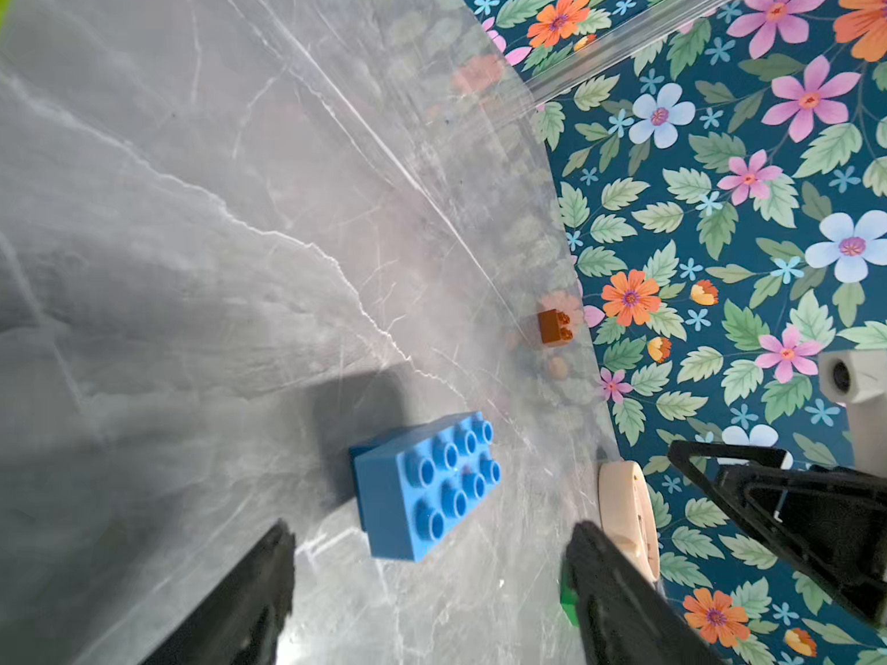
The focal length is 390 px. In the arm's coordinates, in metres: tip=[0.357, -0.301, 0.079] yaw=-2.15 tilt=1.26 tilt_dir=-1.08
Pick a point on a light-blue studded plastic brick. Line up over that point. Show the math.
Light-blue studded plastic brick: pixel (430, 471)
Where the gripper would land: (287, 545)
Error right in the picture ≈ 0.022 m
Error up in the picture ≈ 0.020 m
Picture right, in the arm's axes = (cos(yaw), sin(yaw)) = (cos(-2.15), sin(-2.15)) = (-0.547, -0.837)
Picture up, in the arm's axes = (-sin(yaw), cos(yaw)) = (0.837, -0.547)
Move = error right × picture right + error up × picture up = 0.022 × (-0.547, -0.837) + 0.020 × (0.837, -0.547) = (0.005, -0.029) m
New position = tip + move = (0.357, -0.301) + (0.005, -0.029) = (0.362, -0.330) m
Distance to move = √(0.005² + (-0.029)²) = 0.029 m
Already lined up (within 0.02 m)? 0.029 ≥ 0.02, so no
